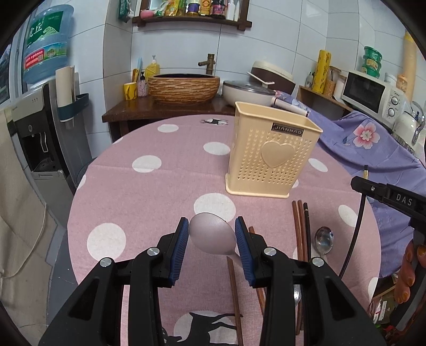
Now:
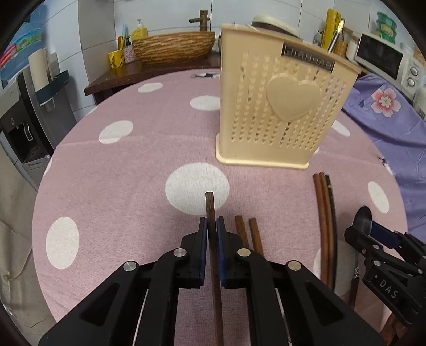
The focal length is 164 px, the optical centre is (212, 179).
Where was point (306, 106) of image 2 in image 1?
[285, 158]
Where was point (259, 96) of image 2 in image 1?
[257, 153]
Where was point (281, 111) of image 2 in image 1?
[269, 161]
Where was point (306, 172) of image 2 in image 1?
[286, 200]
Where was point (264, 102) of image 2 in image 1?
[259, 156]
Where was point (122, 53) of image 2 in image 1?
[136, 87]
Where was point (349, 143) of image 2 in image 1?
[326, 177]
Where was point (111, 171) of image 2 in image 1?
[150, 194]
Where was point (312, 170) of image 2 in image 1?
[291, 199]
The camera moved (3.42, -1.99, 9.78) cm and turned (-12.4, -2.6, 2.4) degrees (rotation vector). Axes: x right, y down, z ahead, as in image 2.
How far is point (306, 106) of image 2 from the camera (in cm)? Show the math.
Same point in image 1: (285, 158)
Lens distortion: too large to triangulate
Depth ≈ 12.9 cm
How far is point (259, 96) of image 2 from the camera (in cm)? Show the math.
Same point in image 1: (257, 153)
Lens distortion: too large to triangulate
Depth ≈ 12.8 cm
